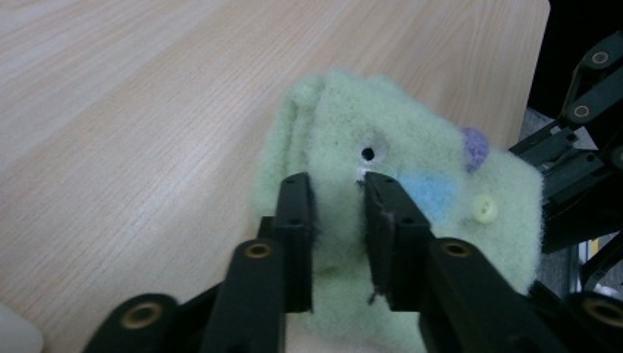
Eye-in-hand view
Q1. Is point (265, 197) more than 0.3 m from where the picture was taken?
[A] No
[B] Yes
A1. [A] No

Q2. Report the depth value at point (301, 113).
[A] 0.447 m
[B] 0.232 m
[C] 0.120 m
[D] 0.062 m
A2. [C] 0.120 m

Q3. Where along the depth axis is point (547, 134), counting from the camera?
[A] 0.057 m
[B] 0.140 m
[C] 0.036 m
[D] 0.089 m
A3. [B] 0.140 m

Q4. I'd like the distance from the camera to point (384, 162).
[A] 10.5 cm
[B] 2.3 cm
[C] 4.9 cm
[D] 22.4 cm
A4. [A] 10.5 cm

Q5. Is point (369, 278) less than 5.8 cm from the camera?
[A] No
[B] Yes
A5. [A] No

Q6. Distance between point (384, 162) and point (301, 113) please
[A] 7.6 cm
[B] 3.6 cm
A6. [B] 3.6 cm

